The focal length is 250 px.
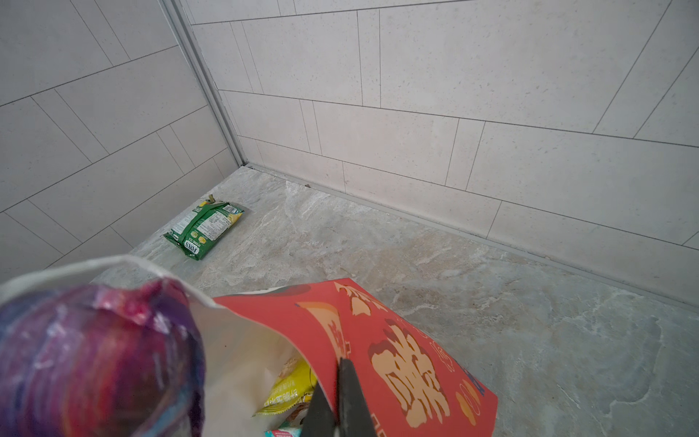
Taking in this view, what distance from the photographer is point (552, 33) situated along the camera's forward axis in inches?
10.85

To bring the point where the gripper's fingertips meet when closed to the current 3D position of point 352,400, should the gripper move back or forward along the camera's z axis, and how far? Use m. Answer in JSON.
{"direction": "back", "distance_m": 0.023}

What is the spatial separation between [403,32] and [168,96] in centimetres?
59.0

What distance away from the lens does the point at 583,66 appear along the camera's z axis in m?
0.279

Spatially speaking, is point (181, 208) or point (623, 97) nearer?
point (623, 97)

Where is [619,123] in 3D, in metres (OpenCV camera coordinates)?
(0.334, -0.124, 0.290)

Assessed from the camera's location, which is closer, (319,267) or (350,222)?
(319,267)

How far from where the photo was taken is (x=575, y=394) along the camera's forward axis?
0.301 m

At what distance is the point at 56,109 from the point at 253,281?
1.666 ft

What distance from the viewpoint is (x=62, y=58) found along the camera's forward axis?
0.474 meters

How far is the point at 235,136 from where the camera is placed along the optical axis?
0.772 m

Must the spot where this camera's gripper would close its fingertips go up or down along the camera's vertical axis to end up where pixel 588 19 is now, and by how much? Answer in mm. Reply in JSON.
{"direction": "up", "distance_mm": 260}

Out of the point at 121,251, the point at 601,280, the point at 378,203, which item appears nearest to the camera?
the point at 601,280

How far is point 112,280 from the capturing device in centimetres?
54.5

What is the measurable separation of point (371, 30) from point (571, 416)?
548 mm

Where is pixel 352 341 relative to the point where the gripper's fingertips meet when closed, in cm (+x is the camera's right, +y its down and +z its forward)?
(0.8, -0.2, 2.5)

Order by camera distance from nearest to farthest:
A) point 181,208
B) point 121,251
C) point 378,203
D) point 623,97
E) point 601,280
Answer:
point 623,97 < point 601,280 < point 378,203 < point 121,251 < point 181,208

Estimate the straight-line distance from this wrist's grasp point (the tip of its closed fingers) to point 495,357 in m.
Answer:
0.346

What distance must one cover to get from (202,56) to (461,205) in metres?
0.715

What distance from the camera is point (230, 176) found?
74.8 cm

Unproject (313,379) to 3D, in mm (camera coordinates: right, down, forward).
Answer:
(-17, 97, 176)

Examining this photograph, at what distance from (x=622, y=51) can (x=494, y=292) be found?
0.997 ft

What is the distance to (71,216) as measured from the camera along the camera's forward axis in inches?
21.66

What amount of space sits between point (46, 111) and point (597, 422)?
0.987 meters

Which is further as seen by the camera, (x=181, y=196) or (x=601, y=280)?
(x=181, y=196)

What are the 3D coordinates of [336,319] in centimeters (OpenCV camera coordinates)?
(0.0, 3.8, 11.7)

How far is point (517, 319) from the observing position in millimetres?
366
